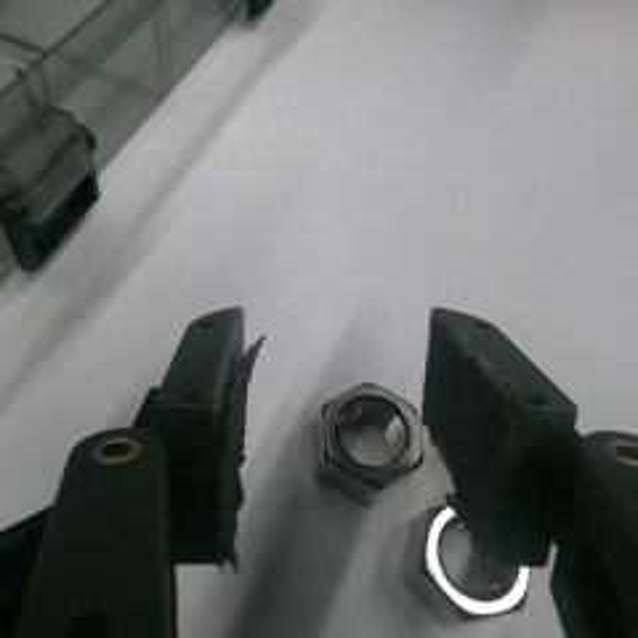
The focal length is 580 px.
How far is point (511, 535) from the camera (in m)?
0.076
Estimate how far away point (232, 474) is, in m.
0.082
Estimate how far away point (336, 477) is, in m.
0.117
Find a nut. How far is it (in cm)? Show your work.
Pixel: (370, 429)
Edges: (343, 492), (391, 395)
Span in pixels = √((391 - 343)² + (492 - 395)²) = 108 px
Actual span ≈ 2.2 cm
Distance from the camera = focal length · actual span / span in pixels = 580 · 2.2 / 108 = 11.8 cm
